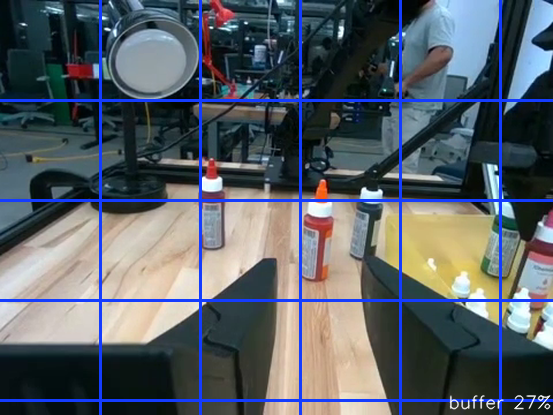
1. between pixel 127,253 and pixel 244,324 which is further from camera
pixel 127,253
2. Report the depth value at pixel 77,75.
roughly 3331mm
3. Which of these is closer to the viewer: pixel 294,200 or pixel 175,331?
pixel 175,331
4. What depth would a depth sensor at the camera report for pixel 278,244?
roughly 531mm
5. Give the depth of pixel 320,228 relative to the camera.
roughly 423mm
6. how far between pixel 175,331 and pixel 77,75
roughly 3880mm
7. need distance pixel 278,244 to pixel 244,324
roughly 464mm
